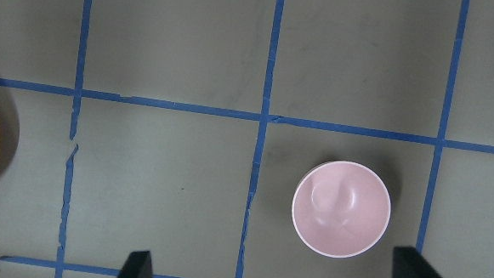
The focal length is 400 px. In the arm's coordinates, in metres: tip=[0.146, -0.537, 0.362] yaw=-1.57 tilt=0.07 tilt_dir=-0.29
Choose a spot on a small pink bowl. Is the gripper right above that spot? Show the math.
Small pink bowl: pixel (342, 200)
Where the gripper would land: (247, 150)
Error right in the image: about 0.126 m
Error up in the image: about -0.070 m
Image right, in the arm's axes = (cos(yaw), sin(yaw)) = (cos(-1.57), sin(-1.57)) = (0.001, -1.000)
Image up, in the arm's axes = (-sin(yaw), cos(yaw)) = (1.000, 0.001)
Move = error right * image right + error up * image up = 0.126 * (0.001, -1.000) + (-0.070) * (1.000, 0.001) = (-0.070, -0.126) m
New position = tip + move = (0.146, -0.537) + (-0.070, -0.126) = (0.076, -0.663) m
Distance to move = sqrt((-0.070)^2 + (-0.126)^2) = 0.144 m
Lined up (within 0.02 m)? 0.144 >= 0.02, so no
